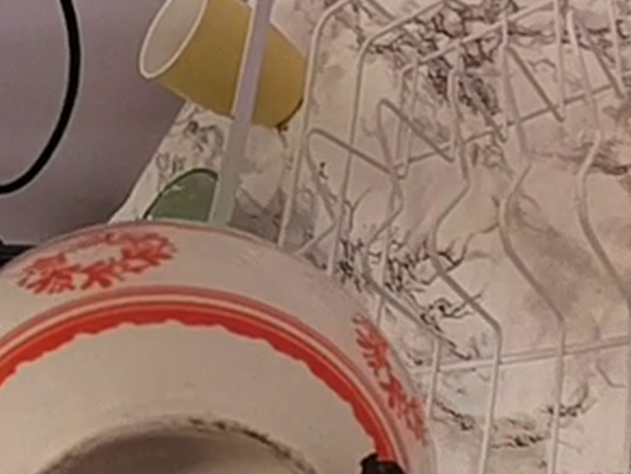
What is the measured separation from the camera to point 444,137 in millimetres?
398

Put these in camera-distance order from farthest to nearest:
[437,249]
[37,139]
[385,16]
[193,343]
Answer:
[37,139], [385,16], [437,249], [193,343]

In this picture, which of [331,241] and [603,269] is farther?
[331,241]

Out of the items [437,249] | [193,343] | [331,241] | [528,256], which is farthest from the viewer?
[331,241]

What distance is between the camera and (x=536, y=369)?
0.994 ft

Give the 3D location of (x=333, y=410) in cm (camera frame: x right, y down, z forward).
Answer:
(0.3, 2.6, 11.1)

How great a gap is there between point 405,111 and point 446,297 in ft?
0.41

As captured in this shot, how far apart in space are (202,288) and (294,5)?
50.6 cm

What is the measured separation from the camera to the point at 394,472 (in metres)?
0.09

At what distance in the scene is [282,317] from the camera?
0.12 metres

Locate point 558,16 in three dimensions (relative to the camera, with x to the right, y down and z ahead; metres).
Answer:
(0.122, -0.102, 0.343)

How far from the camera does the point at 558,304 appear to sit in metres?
0.31

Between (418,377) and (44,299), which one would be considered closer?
(44,299)

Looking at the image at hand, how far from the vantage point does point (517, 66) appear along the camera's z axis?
376 millimetres

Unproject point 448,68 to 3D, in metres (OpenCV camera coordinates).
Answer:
(0.078, -0.094, 0.418)

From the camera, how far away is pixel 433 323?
356mm

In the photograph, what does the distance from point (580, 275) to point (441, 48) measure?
7.05 inches

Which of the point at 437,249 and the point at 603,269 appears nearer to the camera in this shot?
the point at 603,269

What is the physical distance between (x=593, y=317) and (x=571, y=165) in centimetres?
7.3

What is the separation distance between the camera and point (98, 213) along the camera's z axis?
0.77 metres

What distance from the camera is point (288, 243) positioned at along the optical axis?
1.547 ft

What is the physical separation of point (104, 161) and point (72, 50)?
0.14 m

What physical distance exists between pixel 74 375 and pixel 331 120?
1.309ft
